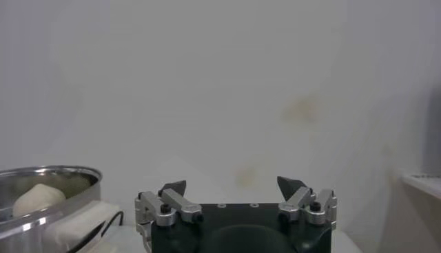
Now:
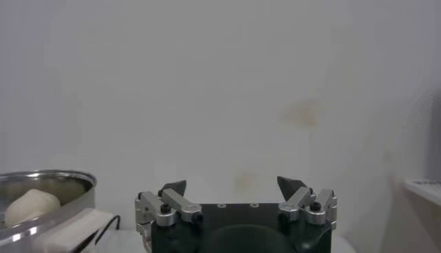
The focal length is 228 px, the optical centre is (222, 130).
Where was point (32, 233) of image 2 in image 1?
[41, 223]
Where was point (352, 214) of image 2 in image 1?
[351, 208]
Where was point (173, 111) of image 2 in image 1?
[175, 107]
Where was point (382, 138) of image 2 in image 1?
[381, 133]
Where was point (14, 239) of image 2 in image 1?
[24, 229]
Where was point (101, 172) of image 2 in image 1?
[105, 168]
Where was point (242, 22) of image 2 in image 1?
[242, 20]
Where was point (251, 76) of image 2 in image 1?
[252, 73]
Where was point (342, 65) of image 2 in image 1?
[340, 62]
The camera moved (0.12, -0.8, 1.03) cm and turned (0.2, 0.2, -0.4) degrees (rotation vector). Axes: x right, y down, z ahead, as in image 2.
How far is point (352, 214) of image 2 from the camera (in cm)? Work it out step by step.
Match in image 1: (351, 208)
Lens distortion: small
Without the rotation = (351, 208) rotated by (-0.2, -0.2, 0.4) degrees = (350, 210)
Parallax in y = 210 - 214 = -4 px, too small to triangulate
Estimated depth: about 58.5 cm
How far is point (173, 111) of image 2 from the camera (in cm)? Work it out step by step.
Match in image 1: (175, 107)
Lens distortion: small
Without the rotation = (175, 107) rotated by (-0.2, -0.2, 0.4) degrees = (174, 107)
Parallax in y = 107 - 111 = -4 px, too small to triangulate
Estimated depth: about 57.2 cm
